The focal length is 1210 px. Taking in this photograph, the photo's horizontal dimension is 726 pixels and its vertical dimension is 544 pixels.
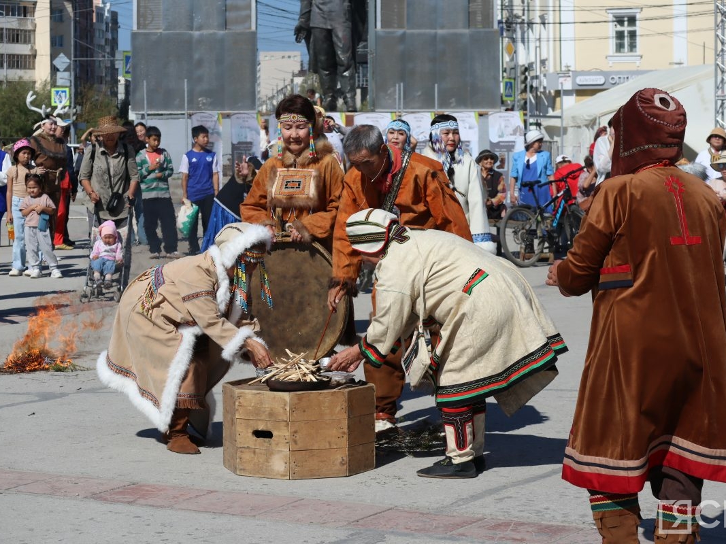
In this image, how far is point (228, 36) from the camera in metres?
29.2

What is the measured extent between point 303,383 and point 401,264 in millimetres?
806

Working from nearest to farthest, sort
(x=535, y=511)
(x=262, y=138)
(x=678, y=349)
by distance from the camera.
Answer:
(x=678, y=349), (x=535, y=511), (x=262, y=138)

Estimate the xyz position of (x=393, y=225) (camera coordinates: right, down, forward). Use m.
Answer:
(0.15, -0.23, 5.87)

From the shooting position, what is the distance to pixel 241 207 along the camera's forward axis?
829 centimetres

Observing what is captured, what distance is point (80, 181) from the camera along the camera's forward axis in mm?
13670

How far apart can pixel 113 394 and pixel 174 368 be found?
6.83 feet

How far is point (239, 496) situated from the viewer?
5700 mm

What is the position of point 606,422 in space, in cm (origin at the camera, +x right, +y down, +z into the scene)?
(85, 53, 421)

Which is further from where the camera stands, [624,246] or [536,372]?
[536,372]

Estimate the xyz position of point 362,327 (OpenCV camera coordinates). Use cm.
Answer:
(-1, 51, 1122)

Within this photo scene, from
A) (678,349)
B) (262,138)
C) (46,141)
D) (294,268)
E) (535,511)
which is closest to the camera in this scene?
(678,349)

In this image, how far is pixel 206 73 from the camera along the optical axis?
29.2 m

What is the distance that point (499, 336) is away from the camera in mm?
5812

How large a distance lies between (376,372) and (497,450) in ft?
2.93

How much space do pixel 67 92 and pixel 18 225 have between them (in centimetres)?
2721

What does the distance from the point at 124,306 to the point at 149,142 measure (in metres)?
10.3

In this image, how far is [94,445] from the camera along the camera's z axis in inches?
270

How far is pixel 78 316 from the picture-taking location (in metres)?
12.3

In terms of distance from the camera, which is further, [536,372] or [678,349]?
[536,372]

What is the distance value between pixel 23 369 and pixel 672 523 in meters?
6.33

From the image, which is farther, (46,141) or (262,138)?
(262,138)

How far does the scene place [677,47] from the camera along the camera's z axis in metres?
58.5
